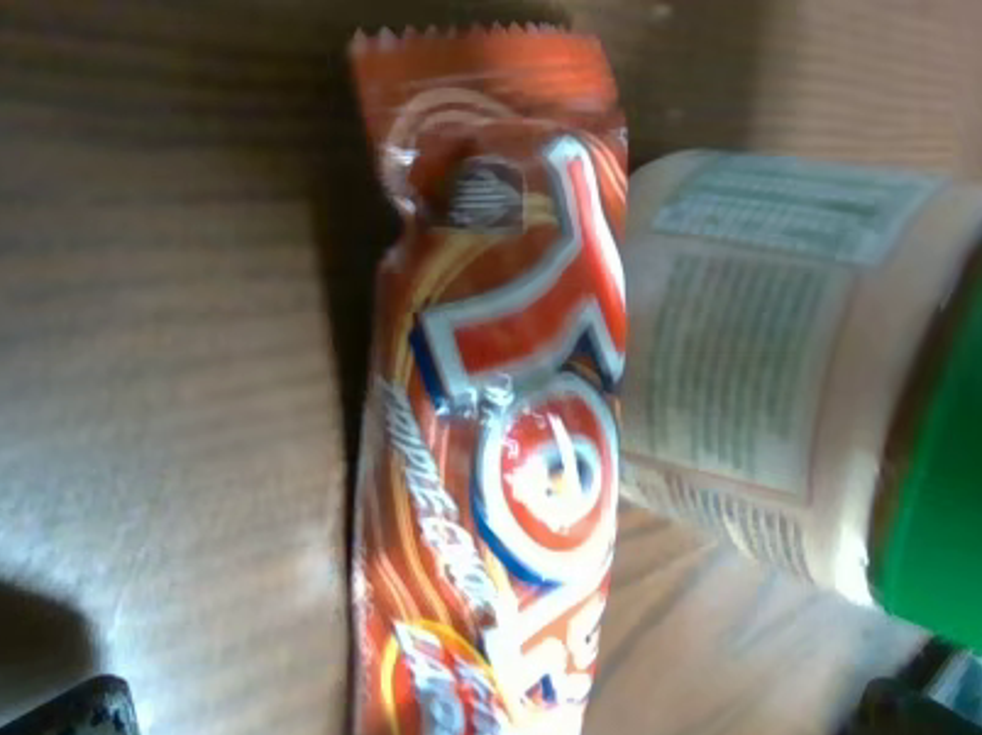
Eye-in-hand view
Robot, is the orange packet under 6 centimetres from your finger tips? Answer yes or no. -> Yes.
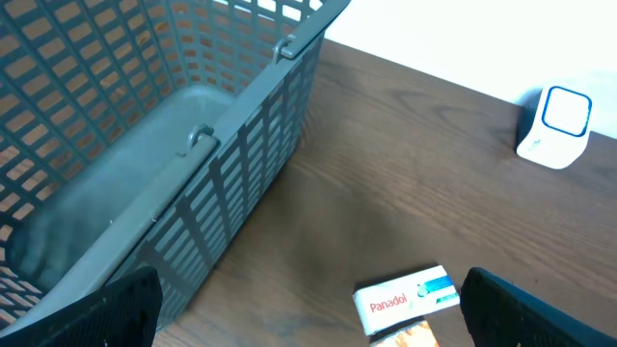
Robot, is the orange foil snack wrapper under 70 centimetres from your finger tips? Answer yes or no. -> Yes.
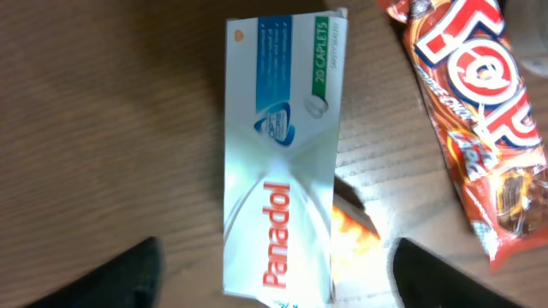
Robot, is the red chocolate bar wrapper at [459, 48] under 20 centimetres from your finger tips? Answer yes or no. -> Yes.
